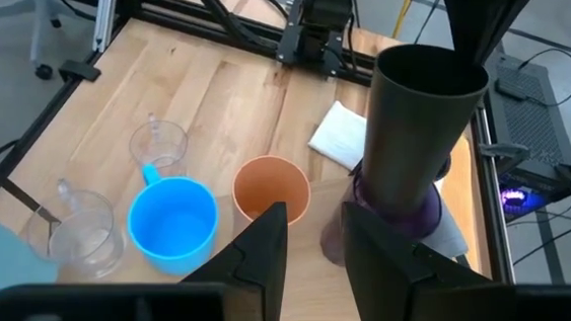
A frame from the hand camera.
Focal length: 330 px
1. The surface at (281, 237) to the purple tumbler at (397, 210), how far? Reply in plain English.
The Euclidean distance from the surface at (281, 237) to the purple tumbler at (397, 210) measures 235 millimetres.
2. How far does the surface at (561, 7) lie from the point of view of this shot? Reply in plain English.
In camera coordinates, the surface at (561, 7) has a depth of 2926 millimetres.
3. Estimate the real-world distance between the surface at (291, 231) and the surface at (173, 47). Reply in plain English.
distance from the surface at (291, 231) to the surface at (173, 47) is roughly 426 millimetres
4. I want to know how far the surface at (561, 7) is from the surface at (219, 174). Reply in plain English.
The straight-line distance between the surface at (561, 7) and the surface at (219, 174) is 3821 millimetres.
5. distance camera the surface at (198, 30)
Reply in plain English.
The camera is separated from the surface at (198, 30) by 647 millimetres.
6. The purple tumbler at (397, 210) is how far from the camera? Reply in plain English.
From the look of it, the purple tumbler at (397, 210) is 294 millimetres from the camera.
